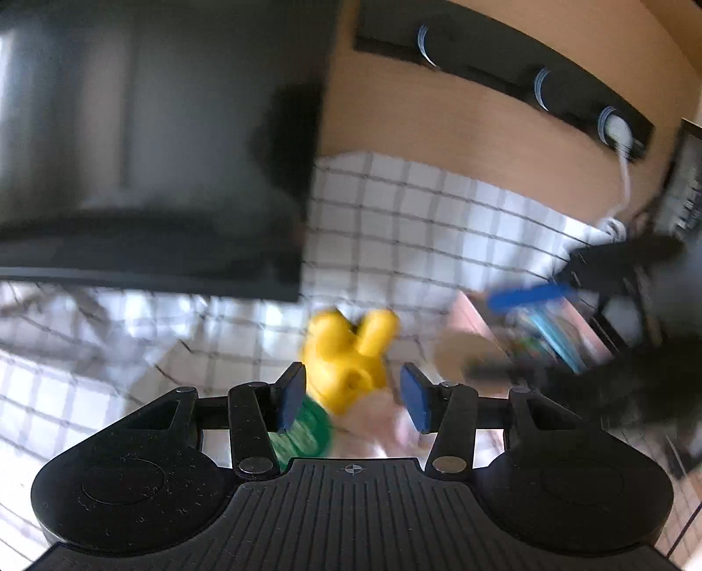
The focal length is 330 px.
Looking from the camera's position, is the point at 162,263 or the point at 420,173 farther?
the point at 420,173

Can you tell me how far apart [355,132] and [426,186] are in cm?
11.4

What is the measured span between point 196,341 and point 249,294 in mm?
81

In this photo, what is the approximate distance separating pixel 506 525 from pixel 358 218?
1.236ft

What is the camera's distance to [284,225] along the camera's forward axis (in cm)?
23.3

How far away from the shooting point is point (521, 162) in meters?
0.396

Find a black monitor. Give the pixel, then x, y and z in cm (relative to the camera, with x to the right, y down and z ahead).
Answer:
[154,154], at (-14.0, -10.3, 19.1)

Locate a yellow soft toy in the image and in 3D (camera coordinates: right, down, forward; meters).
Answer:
[347, 356], at (-0.002, 0.051, 0.287)

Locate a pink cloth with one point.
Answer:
(377,422)

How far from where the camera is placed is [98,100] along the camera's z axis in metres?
0.159

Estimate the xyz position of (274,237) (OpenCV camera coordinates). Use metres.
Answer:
(-0.056, -0.045, 0.238)

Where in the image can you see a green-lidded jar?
(307,426)

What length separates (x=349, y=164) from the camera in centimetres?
37.9

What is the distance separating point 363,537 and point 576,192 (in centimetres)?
56.6

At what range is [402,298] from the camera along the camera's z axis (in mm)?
403

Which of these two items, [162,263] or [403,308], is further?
[403,308]

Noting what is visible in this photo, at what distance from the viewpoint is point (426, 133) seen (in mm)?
369

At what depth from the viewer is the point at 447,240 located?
0.421 meters

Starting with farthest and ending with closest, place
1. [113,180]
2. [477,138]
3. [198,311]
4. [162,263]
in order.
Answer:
[477,138], [198,311], [162,263], [113,180]

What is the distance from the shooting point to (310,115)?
18.9 cm

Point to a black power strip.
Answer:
(574,94)

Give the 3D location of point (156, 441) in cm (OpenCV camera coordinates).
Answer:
(-4.6, 3.4, 6.3)

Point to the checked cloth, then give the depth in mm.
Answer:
[417,220], 409 mm
